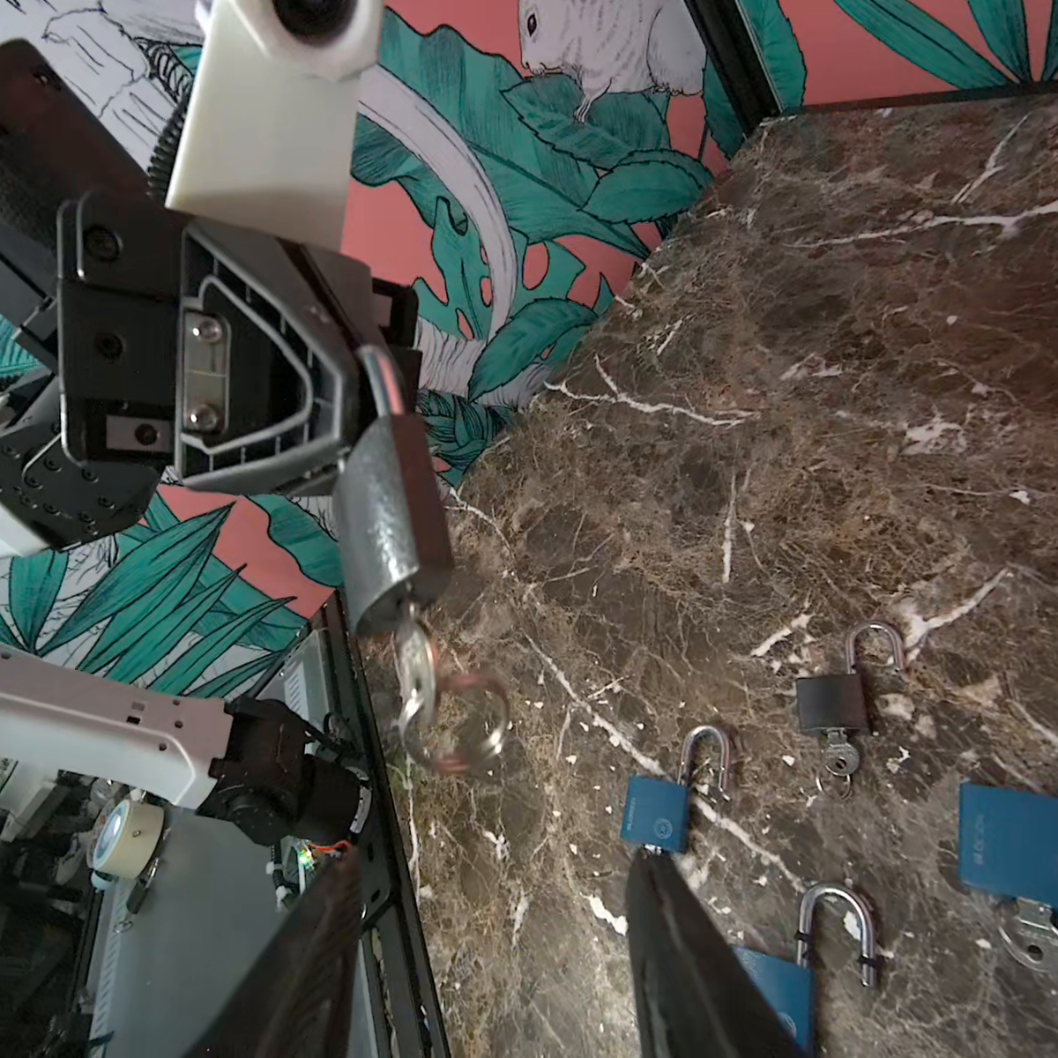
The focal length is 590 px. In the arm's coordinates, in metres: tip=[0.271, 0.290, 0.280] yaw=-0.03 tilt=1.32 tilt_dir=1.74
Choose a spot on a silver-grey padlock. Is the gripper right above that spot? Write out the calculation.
Silver-grey padlock: pixel (832, 703)
Going straight down, the gripper lands: below the picture
Gap right in the picture ~ 0.035 m
Gap up in the picture ~ 0.134 m
Picture right, in the arm's axes = (cos(yaw), sin(yaw)) = (cos(-0.03), sin(-0.03)) = (1.000, -0.030)
Picture up, in the arm's axes = (-sin(yaw), cos(yaw)) = (0.030, 1.000)
Move = gap right * picture right + gap up * picture up = 0.035 * (1.000, -0.030) + 0.134 * (0.030, 1.000) = (0.039, 0.133) m
Goal = tip + move = (0.271, 0.290) + (0.039, 0.133) = (0.310, 0.423) m
Length of the move = sqrt(0.039**2 + 0.133**2) = 0.139 m
Lined up (within 0.02 m)? 0.139 >= 0.02, so no
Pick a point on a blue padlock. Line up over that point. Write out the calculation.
Blue padlock: pixel (1032, 843)
Going straight down, the gripper lands: below the picture
Gap right in the picture ~ 0.081 m
Gap up in the picture ~ 0.055 m
Picture right, in the arm's axes = (cos(yaw), sin(yaw)) = (cos(-0.03), sin(-0.03)) = (1.000, -0.030)
Picture up, in the arm's axes = (-sin(yaw), cos(yaw)) = (0.030, 1.000)
Move = gap right * picture right + gap up * picture up = 0.081 * (1.000, -0.030) + 0.055 * (0.030, 1.000) = (0.083, 0.053) m
Goal = tip + move = (0.271, 0.290) + (0.083, 0.053) = (0.354, 0.343) m
Length of the move = sqrt(0.083**2 + 0.053**2) = 0.098 m
Already lined up (within 0.02 m)? 0.098 >= 0.02, so no
